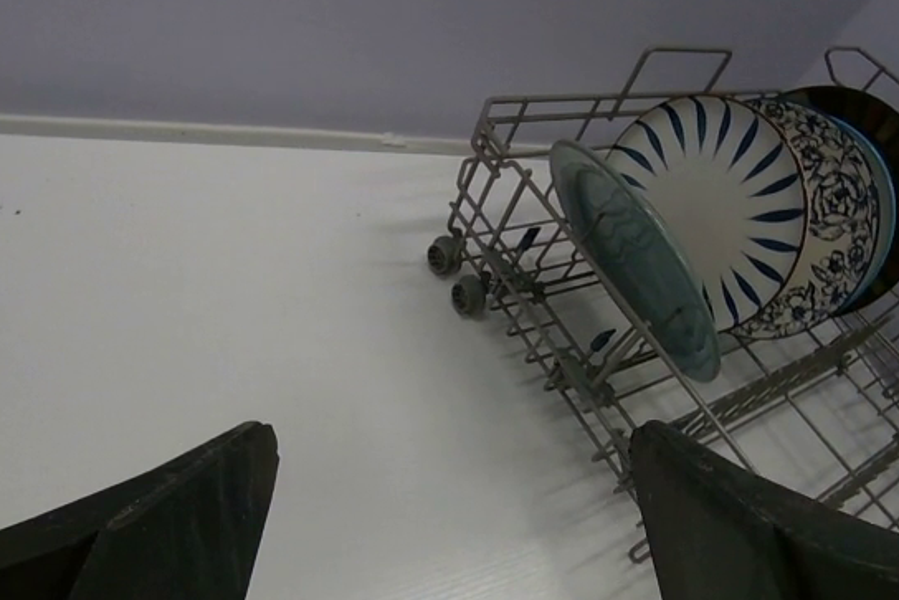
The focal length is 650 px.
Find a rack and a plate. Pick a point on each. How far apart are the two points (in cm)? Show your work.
Rack: at (883, 394), depth: about 71.5 cm
Plate: at (618, 232), depth: about 46.6 cm
Gap in the image plane: about 37.4 cm
Depth gap = 71.5 - 46.6 = 24.9 cm
Total distance = sqrt(gap in the image plane^2 + depth gap^2) = sqrt(37.4^2 + 24.9^2) = 44.9 cm
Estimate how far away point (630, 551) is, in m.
0.501
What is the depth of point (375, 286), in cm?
56.3
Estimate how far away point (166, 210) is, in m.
0.528
